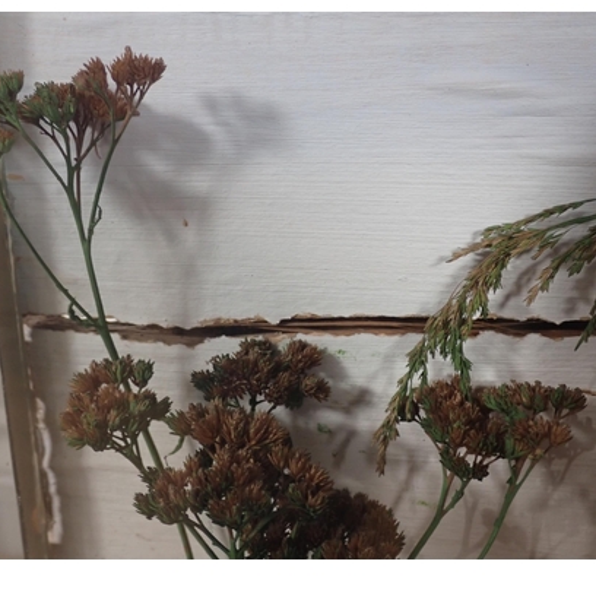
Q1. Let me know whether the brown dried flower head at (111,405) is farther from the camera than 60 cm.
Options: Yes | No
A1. No

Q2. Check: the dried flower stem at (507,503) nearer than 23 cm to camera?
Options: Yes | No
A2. No

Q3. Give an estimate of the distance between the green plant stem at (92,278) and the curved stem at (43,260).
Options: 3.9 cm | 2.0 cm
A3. 2.0 cm

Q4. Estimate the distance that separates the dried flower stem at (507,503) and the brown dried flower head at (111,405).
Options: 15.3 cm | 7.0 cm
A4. 15.3 cm

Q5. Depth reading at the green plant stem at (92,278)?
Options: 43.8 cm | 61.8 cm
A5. 43.8 cm

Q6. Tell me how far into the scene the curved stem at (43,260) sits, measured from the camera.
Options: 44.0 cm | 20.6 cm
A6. 44.0 cm

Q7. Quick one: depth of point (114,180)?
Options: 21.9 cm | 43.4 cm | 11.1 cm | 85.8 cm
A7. 43.4 cm

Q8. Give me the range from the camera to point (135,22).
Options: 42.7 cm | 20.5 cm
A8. 42.7 cm

